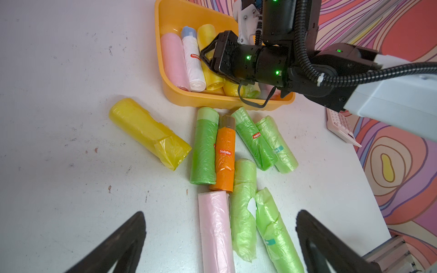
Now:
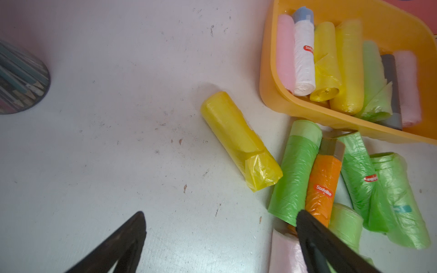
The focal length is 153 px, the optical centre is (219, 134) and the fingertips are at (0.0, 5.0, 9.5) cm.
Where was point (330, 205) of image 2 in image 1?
[232, 161]
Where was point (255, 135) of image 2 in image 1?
[162, 126]
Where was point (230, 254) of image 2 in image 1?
[165, 228]
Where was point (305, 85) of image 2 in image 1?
[196, 82]
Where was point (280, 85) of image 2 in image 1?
[171, 84]
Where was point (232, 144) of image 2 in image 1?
[143, 137]
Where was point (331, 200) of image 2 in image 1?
[232, 157]
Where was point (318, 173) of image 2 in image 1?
[219, 142]
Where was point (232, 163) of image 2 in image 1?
[151, 154]
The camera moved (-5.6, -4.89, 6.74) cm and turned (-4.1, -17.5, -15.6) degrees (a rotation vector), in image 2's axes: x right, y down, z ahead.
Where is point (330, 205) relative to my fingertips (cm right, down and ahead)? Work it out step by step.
Same point in image 1: (232, 161)
Lens distortion: small
Corrected for the turn = (232, 161) rotated by (4.1, 17.5, 15.6) degrees = (274, 161)
Shift in x = 274 - 330 = -56 px
Pixels from centre = 274 - 219 = 55 px
Depth = (focal length * move right - pixels from centre * move ahead) / shift = (153 * (-5.6) - 55 * 6.74) / (-56) = (-856.8 - 370.7) / (-56) = -1227.5 / (-56) = 21.9 cm
Right of the camera: about 16.0 cm
Down from the camera: about 9.7 cm
From the fingertips = (right, down, depth) - fingertips = (16.0, 9.7, 21.9) - (0.0, 5.0, 9.5) = (16.0, 4.7, 12.4) cm
Between the fingers? no
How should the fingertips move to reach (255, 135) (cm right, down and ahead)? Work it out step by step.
Same point in image 1: (162, 126)
Lens distortion: small
Corrected for the turn = (162, 126) rotated by (4.1, 17.5, 15.6) degrees = (216, 108)
Shift in x = 216 - 255 = -39 px
Pixels from centre = 216 - 219 = -3 px
Depth = (focal length * move right - pixels from centre * move ahead) / shift = (153 * (-5.6) - (-3) * 6.74) / (-39) = (-856.8 - (-20.22)) / (-39) = -836.58 / (-39) = 21.5 cm
Right of the camera = (x - centre x) * depth / focal length = (255 - 219) * 21.5 / 153 = 5.1 cm
Down from the camera = (y - centre y) * depth / focal length = (135 - 134) * 21.5 / 153 = 0.1 cm
From the fingertips = (right, down, depth) - fingertips = (5.1, 0.1, 21.5) - (0.0, 5.0, 9.5) = (5.1, -4.9, 12.0) cm
Between the fingers? no
